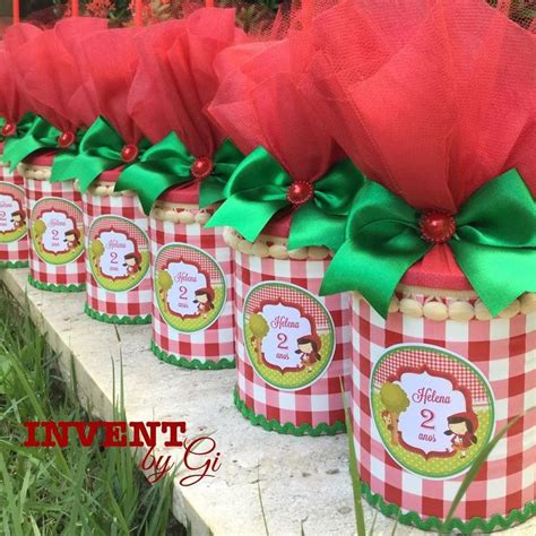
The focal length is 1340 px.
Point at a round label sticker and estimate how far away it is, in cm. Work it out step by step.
Location: (431, 409)
Opposite edges: (392, 346), (467, 468)
Span in pixels = sqrt((467 - 392)^2 + (468 - 346)^2) = 143 px
Real span ≈ 5.8 cm
Depth = focal length * real span / span in pixels = 1340 * 5.8 / 143 = 54.3 cm
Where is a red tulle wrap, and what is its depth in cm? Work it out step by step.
Location: (182, 78)
Opposite edges: (158, 140), (199, 9)
Span in pixels = sqrt((199 - 158)^2 + (140 - 9)^2) = 137 px
Real span ≈ 7.3 cm
Depth = focal length * real span / span in pixels = 1340 * 7.3 / 137 = 71.4 cm
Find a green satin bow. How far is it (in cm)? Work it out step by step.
Location: (271, 198)
Opposite edges: (225, 196), (351, 205)
Span in pixels = sqrt((351 - 225)^2 + (205 - 196)^2) = 126 px
Real span ≈ 5.8 cm
Depth = focal length * real span / span in pixels = 1340 * 5.8 / 126 = 61.7 cm
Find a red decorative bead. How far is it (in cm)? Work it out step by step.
Location: (437, 226)
Opposite edges: (418, 223), (455, 230)
Span in pixels = sqrt((455 - 418)^2 + (230 - 223)^2) = 38 px
Real span ≈ 1.5 cm
Depth = focal length * real span / span in pixels = 1340 * 1.5 / 38 = 52.9 cm
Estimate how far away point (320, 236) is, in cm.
61.2
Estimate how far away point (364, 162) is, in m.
0.542
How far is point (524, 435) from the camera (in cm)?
55.2
